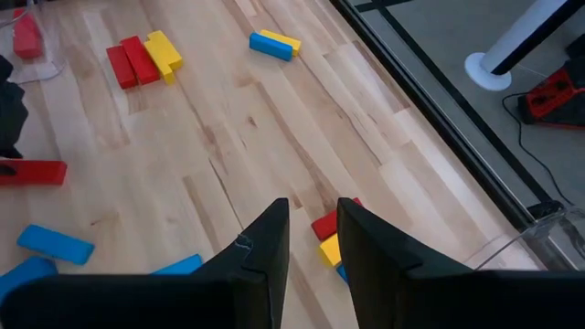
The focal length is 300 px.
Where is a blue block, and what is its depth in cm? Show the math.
Pixel: (39, 238)
Opposite edges: (22, 233), (88, 255)
Apparent span = √((88 - 22)² + (255 - 233)²) = 70 px
True span ≈ 8.0 cm
Distance = focal length × true span / apparent span = 300 × 8.0 / 70 = 34.3 cm
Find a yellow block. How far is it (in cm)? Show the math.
Pixel: (330, 252)
Opposite edges: (328, 239), (332, 266)
Apparent span = √((332 - 328)² + (266 - 239)²) = 27 px
True span ≈ 3.2 cm
Distance = focal length × true span / apparent span = 300 × 3.2 / 27 = 35.6 cm
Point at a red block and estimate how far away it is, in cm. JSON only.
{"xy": [143, 64], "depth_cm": 46.3}
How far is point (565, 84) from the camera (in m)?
1.479
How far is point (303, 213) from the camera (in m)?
0.411
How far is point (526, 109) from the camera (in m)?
1.684
